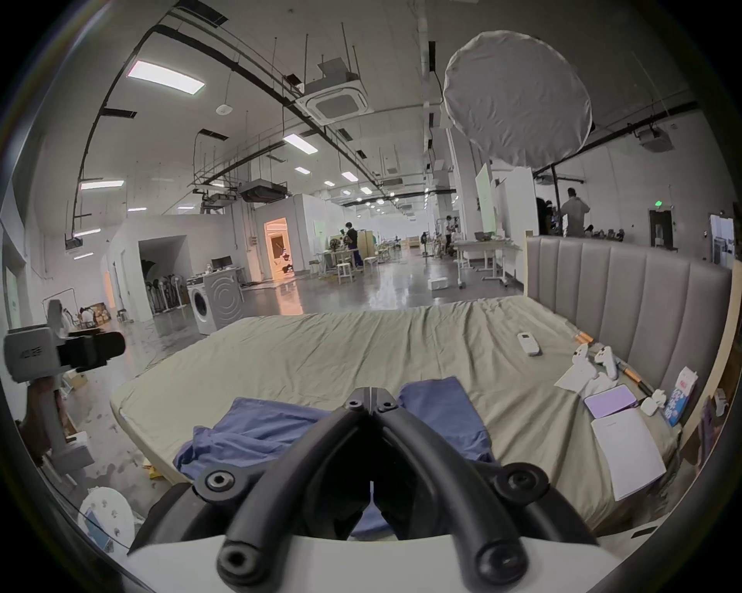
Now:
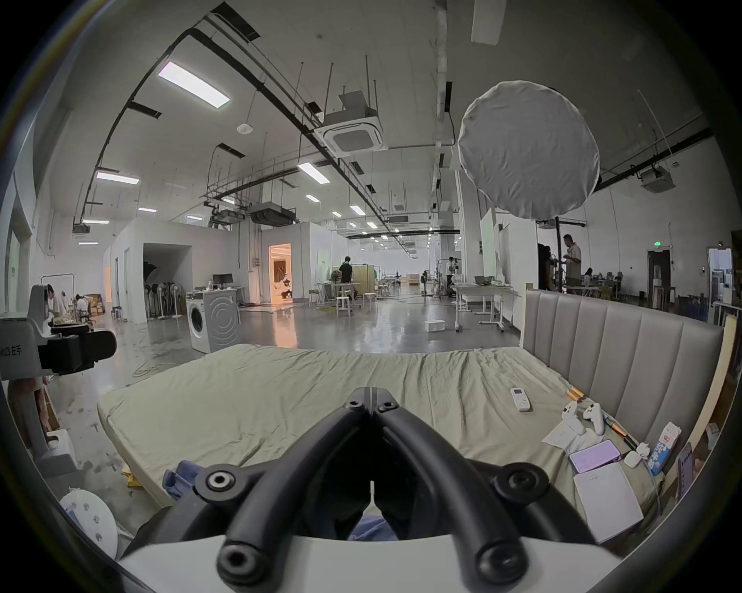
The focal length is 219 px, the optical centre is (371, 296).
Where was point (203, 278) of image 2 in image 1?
[202, 265]
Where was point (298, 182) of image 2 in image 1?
[286, 155]
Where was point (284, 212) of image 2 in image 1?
[275, 187]
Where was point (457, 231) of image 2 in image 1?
[453, 190]
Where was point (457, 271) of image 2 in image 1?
[457, 230]
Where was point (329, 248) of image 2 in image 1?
[325, 217]
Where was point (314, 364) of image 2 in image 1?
[318, 326]
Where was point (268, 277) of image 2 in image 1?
[267, 253]
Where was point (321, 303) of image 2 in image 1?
[323, 273]
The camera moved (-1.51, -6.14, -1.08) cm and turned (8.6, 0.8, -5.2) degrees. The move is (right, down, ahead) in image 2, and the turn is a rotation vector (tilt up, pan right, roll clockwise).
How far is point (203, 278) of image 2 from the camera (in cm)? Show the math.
Same point in image 1: (202, 265)
Lens distortion: too large to triangulate
Depth ≈ 618.6 cm
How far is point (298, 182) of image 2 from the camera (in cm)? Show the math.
Same point in image 1: (286, 155)
Lens distortion: too large to triangulate
Depth ≈ 739.8 cm
